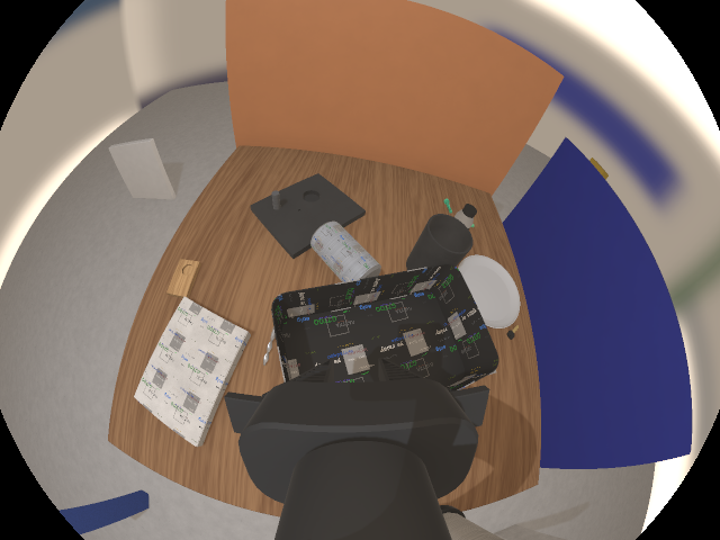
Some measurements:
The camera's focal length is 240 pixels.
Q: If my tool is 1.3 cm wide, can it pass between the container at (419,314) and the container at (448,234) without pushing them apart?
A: nope
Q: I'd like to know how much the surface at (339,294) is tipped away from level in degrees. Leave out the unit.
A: 90
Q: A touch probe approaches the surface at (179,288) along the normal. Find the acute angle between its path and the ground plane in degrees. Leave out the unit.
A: 89
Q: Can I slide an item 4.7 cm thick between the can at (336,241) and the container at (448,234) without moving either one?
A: yep
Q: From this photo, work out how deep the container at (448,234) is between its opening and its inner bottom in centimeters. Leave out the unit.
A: 11.1
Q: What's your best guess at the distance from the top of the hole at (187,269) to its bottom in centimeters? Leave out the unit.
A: 0.5
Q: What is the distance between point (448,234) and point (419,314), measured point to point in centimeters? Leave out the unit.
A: 16.1
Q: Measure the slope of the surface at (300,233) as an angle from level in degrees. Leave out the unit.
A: 0
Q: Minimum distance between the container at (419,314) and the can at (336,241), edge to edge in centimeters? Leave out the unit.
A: 1.4
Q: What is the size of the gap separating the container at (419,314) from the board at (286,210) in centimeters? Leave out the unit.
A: 11.3
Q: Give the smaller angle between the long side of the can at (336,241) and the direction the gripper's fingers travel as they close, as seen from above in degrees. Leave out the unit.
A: 50
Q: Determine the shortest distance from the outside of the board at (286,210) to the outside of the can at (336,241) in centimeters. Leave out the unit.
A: 0.7
